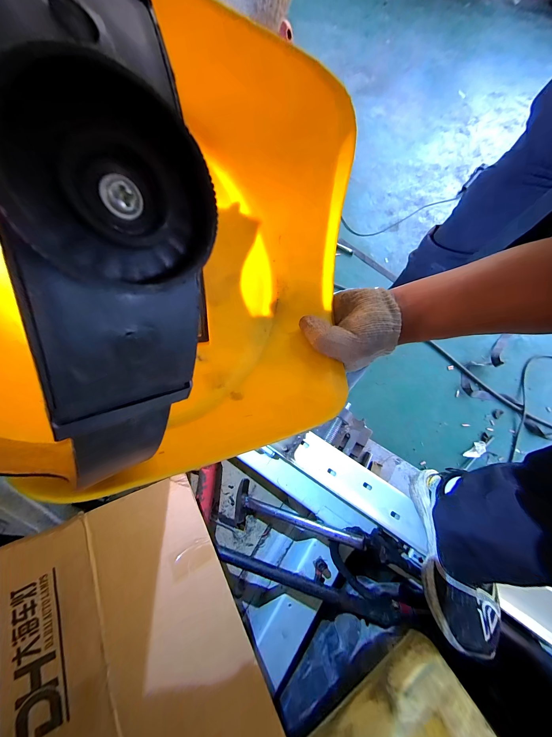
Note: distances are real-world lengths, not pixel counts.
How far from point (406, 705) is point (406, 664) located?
0.135 ft

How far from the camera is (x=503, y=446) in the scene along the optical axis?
58.75 inches

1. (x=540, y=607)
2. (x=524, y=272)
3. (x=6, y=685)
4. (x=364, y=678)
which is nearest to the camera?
(x=524, y=272)

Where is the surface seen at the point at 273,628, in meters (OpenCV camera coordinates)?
(-0.005, 0.501, 0.493)

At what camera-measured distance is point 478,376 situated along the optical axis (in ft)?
5.297

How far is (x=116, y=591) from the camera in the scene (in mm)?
405

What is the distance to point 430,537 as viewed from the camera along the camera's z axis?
0.494m

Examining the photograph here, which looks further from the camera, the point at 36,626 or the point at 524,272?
the point at 36,626

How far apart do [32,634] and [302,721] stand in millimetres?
431

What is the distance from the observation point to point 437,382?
163.7cm

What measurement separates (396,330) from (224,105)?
23.4 cm

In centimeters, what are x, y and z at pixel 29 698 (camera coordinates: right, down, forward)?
(-30.0, 40.0, 31.1)

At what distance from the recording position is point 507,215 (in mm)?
425

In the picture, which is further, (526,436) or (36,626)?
(526,436)

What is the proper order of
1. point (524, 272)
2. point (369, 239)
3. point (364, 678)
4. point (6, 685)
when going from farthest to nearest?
1. point (369, 239)
2. point (364, 678)
3. point (6, 685)
4. point (524, 272)

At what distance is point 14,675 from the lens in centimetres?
31.7

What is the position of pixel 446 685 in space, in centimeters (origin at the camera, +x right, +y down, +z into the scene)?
(24.8, 46.0, 37.2)

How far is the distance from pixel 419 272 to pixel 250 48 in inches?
26.88

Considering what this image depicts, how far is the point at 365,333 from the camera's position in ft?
0.846

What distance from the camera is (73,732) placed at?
298mm

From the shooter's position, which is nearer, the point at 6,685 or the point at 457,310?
the point at 457,310

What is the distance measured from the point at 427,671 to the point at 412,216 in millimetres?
2287

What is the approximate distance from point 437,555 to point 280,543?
331 millimetres
